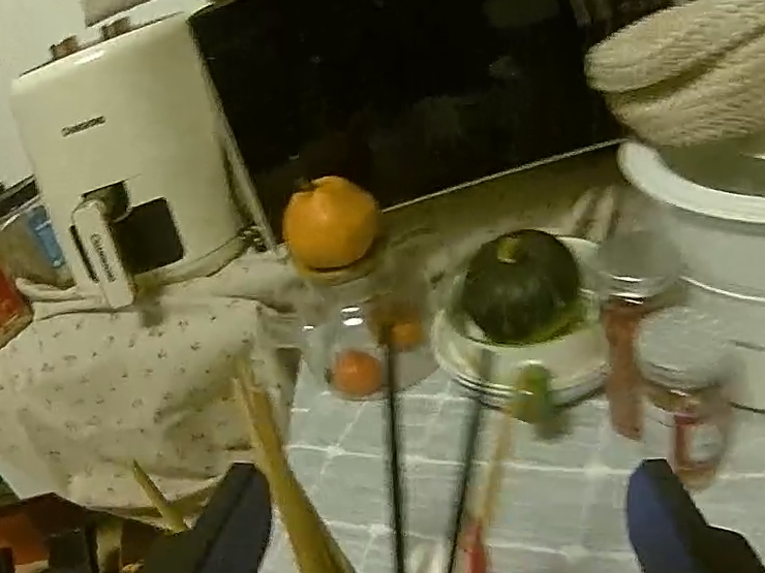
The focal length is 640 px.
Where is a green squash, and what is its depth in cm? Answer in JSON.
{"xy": [519, 292], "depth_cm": 48.7}
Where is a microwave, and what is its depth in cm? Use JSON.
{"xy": [416, 64], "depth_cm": 53.5}
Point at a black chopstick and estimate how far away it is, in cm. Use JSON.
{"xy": [485, 367], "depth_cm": 47.9}
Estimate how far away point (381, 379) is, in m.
0.57
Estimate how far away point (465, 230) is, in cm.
65.4
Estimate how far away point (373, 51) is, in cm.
52.3
